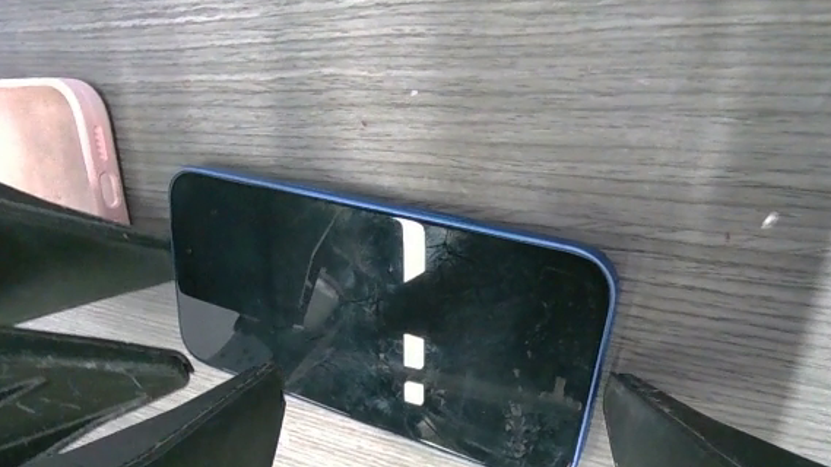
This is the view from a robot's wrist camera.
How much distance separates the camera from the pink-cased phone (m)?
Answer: 0.219
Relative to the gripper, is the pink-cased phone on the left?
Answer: Yes
